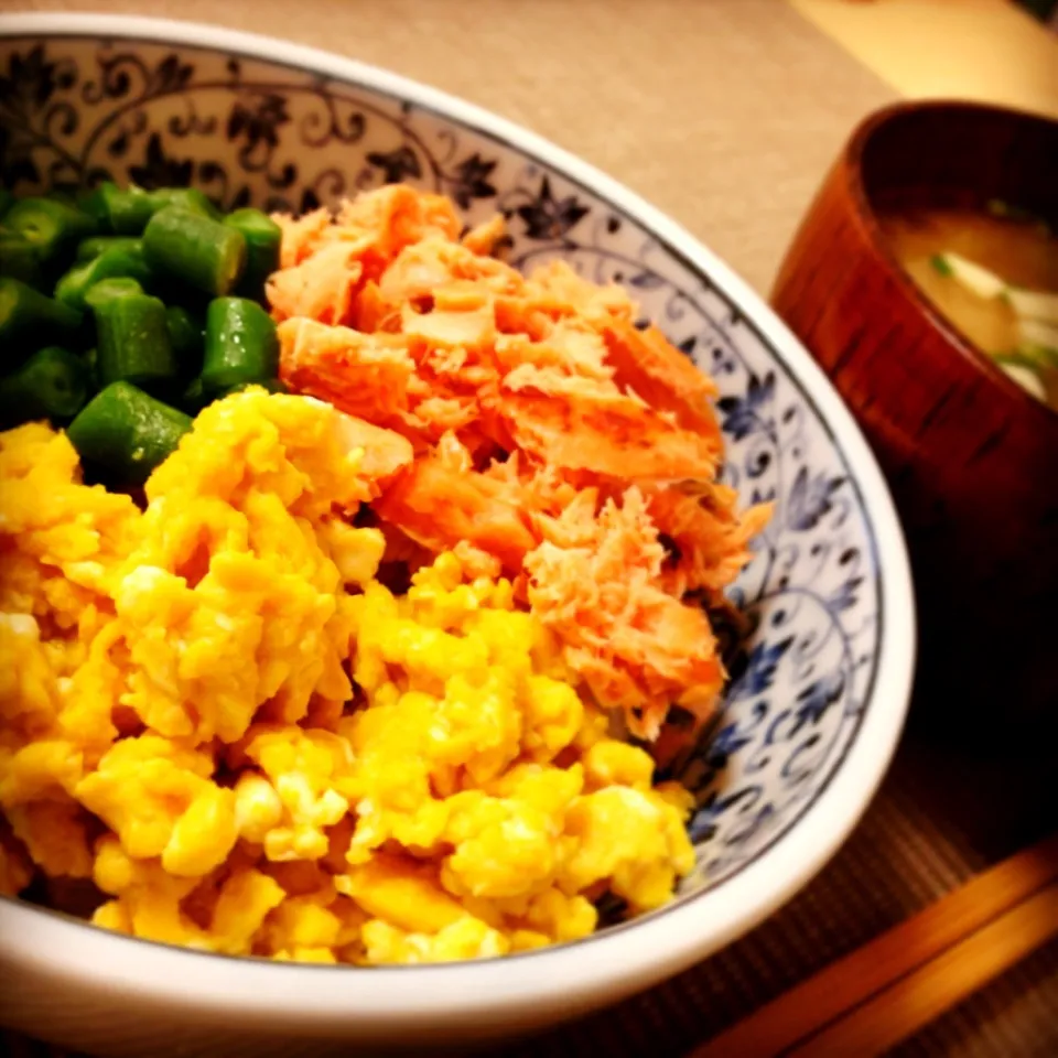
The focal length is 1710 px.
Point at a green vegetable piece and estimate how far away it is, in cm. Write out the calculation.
Position in the image: (127, 433)
Edge pixels: (69, 438), (190, 428)
Size in the image = √((190 - 69)² + (438 - 428)²) = 121 px
True size ≈ 1.7 cm
Distance = focal length × true size / size in the image = 1710 × 1.7 / 121 = 24.0 cm
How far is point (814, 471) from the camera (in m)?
0.267
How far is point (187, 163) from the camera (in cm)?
29.4
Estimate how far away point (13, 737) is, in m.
0.213
